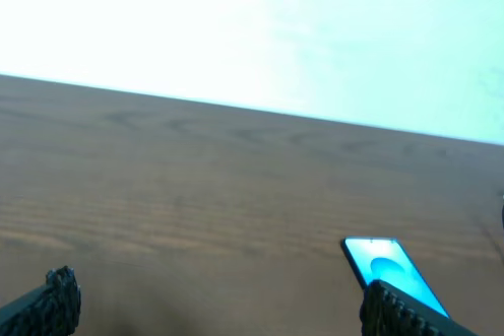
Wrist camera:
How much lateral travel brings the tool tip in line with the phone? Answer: 17.5 cm right
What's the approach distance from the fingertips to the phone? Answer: Around 21.7 cm
